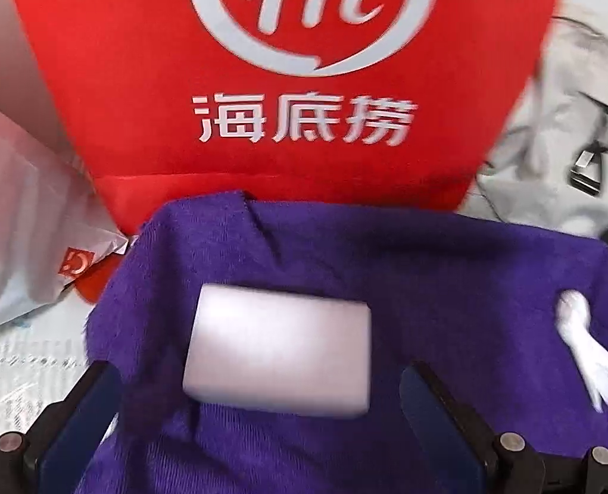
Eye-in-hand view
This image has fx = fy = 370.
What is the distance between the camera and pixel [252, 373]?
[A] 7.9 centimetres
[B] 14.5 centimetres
[B] 14.5 centimetres
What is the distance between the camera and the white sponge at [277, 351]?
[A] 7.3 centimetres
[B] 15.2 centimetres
[B] 15.2 centimetres
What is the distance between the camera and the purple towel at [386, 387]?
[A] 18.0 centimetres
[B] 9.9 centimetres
[A] 18.0 centimetres
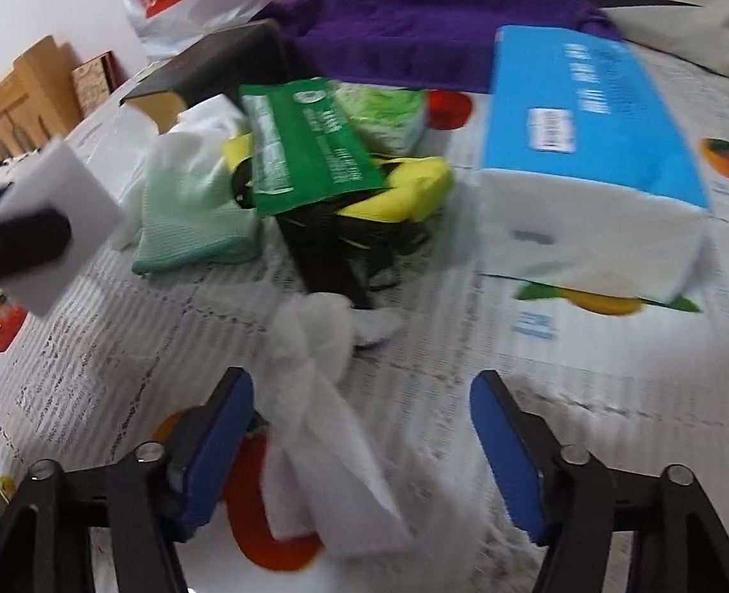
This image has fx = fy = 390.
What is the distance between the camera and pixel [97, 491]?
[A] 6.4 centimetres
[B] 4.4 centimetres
[A] 6.4 centimetres
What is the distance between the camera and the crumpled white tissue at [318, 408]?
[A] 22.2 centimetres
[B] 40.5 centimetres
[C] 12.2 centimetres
[C] 12.2 centimetres
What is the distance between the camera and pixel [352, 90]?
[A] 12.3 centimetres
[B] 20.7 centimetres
[B] 20.7 centimetres
